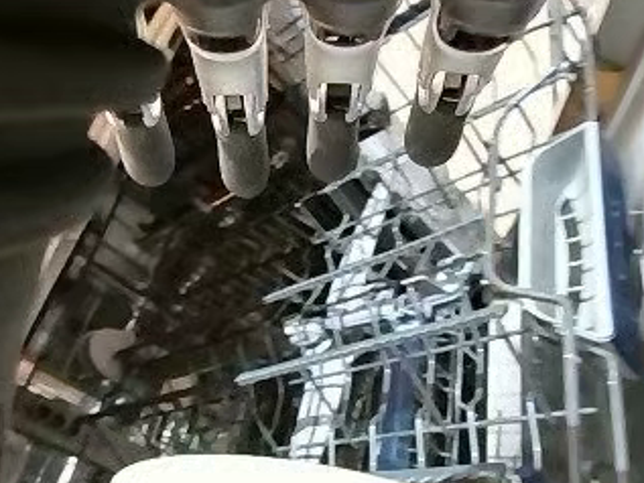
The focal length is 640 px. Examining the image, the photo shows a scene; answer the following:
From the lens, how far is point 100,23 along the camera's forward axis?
6.0 centimetres

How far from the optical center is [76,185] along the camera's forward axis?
0.205ft

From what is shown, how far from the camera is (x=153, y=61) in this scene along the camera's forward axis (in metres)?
0.068

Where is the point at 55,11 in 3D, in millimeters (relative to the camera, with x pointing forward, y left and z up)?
(56, 23, 19)

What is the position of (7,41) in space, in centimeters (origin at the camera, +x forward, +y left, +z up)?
(5.3, 2.5, 1.6)

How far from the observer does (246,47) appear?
0.138 metres

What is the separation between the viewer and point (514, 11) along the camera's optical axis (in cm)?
10.4

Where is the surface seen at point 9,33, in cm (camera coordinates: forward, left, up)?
(5.3, 2.5, 1.7)

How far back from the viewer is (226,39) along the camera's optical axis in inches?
5.05

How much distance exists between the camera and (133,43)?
0.213ft

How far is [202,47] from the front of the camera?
0.132 m

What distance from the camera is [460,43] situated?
0.133m
